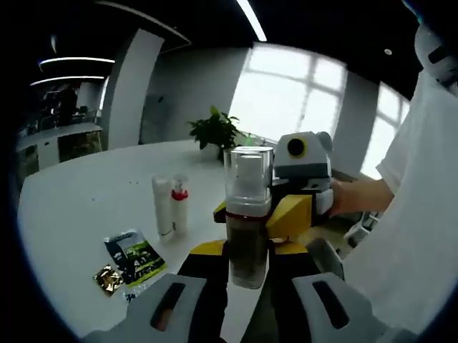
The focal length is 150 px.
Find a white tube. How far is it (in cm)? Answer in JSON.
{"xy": [163, 206], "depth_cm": 29.1}
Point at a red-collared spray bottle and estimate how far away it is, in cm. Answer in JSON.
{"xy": [179, 206], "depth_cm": 33.6}
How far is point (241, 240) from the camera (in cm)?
9.3
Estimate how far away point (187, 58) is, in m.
2.23
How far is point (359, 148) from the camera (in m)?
1.79
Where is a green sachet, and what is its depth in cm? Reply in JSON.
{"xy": [136, 256], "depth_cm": 24.9}
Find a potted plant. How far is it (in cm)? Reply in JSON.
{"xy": [218, 131], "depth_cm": 100.0}
